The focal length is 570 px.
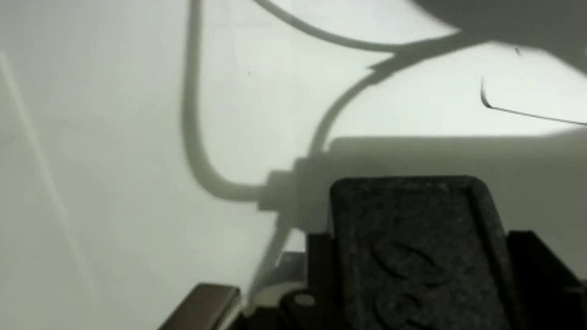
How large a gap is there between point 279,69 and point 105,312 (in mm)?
162

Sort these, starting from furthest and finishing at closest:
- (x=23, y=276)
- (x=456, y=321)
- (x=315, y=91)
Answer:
(x=315, y=91) > (x=23, y=276) > (x=456, y=321)

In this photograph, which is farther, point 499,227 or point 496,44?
point 496,44

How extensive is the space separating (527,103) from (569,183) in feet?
0.190

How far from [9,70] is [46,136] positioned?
0.065m

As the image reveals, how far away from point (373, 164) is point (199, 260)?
0.087 metres

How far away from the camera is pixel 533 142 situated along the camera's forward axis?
0.256 meters

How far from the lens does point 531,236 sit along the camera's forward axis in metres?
0.156

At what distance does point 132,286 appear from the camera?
206 mm

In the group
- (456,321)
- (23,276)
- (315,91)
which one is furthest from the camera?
(315,91)

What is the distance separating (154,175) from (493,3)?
240 millimetres

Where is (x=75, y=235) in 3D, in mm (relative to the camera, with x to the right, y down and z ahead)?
(-84, 28, 225)

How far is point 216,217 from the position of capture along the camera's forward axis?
23.0 cm

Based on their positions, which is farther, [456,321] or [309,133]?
[309,133]

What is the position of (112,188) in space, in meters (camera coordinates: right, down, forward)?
(-0.076, 0.010, 0.246)

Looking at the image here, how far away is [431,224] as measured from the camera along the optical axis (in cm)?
15.7

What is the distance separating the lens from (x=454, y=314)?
0.439ft

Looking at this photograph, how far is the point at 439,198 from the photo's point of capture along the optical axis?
0.164 meters

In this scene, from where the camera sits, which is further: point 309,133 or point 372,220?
point 309,133

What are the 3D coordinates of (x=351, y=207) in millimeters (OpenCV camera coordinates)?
(17, 12, 161)

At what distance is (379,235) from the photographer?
153 millimetres

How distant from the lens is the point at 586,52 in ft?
1.028
